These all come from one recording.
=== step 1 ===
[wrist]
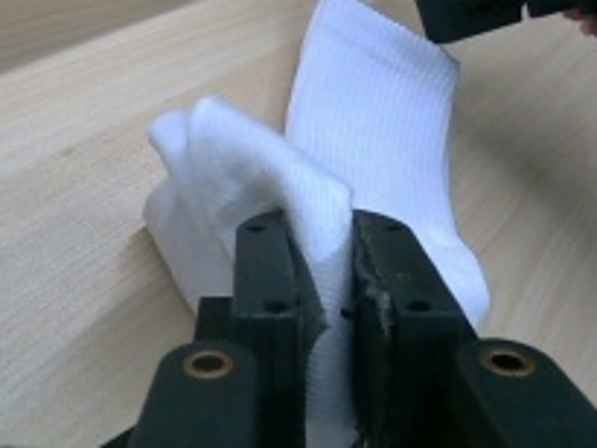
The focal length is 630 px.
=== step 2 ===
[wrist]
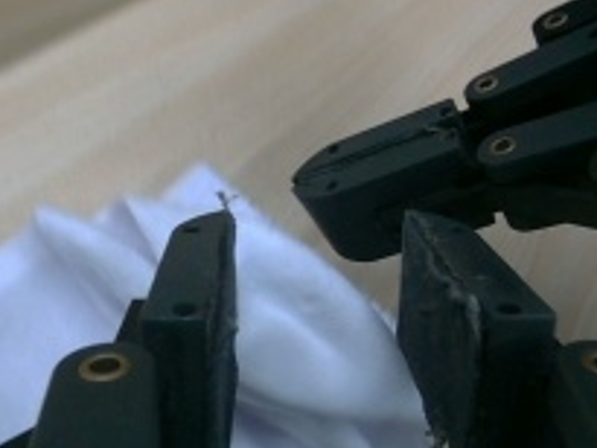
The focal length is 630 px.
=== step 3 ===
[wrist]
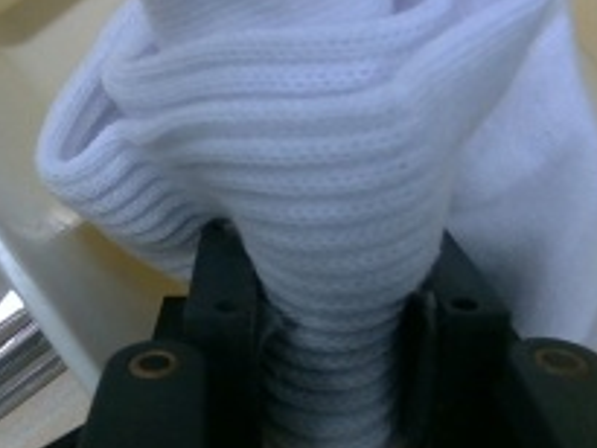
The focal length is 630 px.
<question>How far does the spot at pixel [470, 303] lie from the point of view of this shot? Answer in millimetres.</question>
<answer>About 74mm.</answer>
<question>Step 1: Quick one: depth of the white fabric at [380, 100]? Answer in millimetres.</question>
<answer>About 258mm.</answer>
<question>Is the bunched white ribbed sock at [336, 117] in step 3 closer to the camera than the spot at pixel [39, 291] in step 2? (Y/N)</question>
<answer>Y.</answer>
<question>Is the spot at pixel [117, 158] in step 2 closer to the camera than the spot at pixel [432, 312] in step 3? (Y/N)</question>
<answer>N.</answer>
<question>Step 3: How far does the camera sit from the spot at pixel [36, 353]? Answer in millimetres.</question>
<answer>About 148mm.</answer>
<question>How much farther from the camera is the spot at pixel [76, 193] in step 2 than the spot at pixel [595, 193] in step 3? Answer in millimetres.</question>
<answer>64mm.</answer>
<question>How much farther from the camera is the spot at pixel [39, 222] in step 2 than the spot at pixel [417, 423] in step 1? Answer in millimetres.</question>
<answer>69mm.</answer>
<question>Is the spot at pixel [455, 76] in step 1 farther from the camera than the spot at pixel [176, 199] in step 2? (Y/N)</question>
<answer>Y.</answer>
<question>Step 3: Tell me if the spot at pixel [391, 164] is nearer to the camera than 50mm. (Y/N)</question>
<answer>N.</answer>
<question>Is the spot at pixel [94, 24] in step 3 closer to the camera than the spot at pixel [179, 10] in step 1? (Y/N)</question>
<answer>Y.</answer>
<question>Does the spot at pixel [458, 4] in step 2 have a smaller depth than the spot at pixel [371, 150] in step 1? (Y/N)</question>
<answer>N.</answer>
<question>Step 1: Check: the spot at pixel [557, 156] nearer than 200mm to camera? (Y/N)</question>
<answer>N.</answer>
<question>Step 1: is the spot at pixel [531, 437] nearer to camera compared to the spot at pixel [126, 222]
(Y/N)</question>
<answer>Y.</answer>
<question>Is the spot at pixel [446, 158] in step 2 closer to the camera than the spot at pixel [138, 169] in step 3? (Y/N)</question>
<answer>N.</answer>
